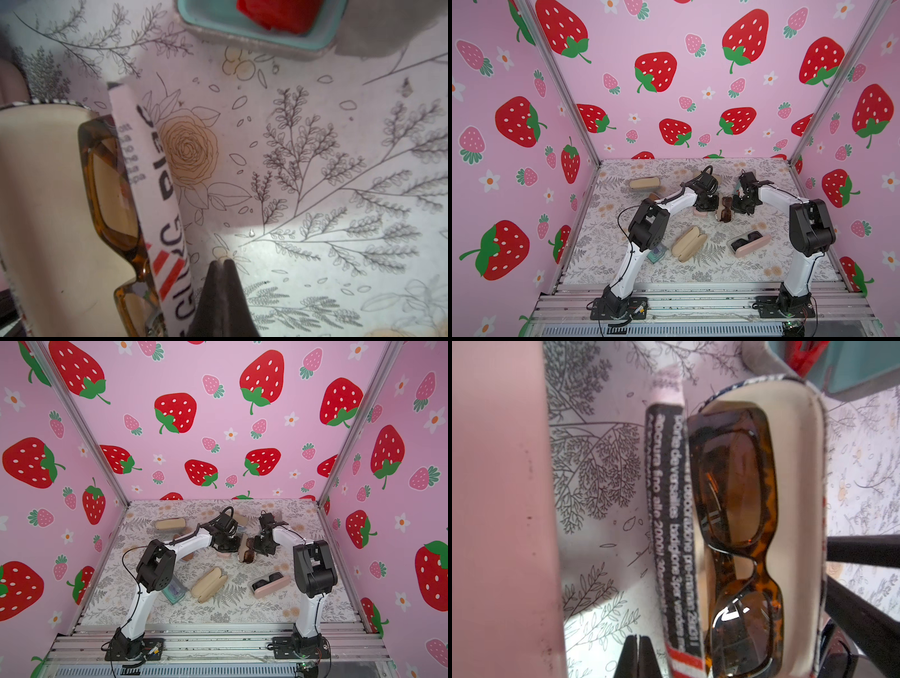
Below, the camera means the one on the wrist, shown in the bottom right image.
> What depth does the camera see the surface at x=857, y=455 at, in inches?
About 9.8 in.
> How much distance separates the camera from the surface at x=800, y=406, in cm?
Close to 8.1 cm.
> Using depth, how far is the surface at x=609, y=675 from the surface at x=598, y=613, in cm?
Roughly 3.6 cm in a straight line.
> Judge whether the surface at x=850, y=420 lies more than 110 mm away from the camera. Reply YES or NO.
YES
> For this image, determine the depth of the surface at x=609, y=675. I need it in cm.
Looks like 11.4 cm.
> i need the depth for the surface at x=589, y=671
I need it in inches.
Depth: 4.2 in.
